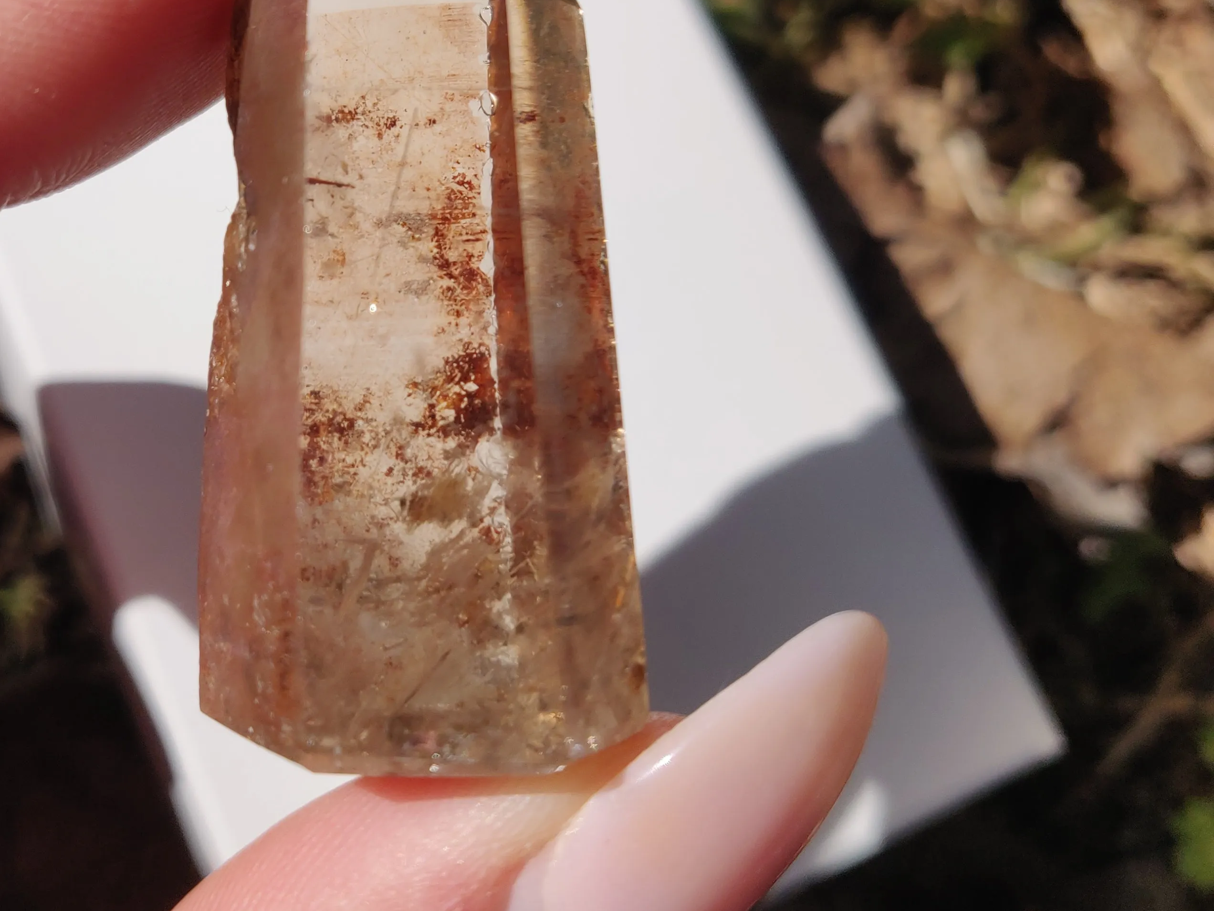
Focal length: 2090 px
In this picture, how far from the camera is the quartz crystal point at pixel (418, 344)? Use m. Answer in a sentence.

I'd say 0.116 m.

distance the quartz crystal point at pixel (418, 344) and the white cardboard box at pixel (696, 387)
Use m. Tell me briefly.

About 0.043 m, straight-line.

